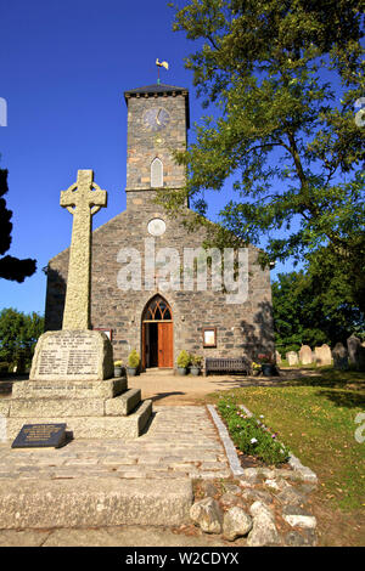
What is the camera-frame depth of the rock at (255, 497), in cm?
336.3
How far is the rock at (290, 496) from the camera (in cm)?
338.3
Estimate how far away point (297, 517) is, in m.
3.020
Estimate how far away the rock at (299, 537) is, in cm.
275.4
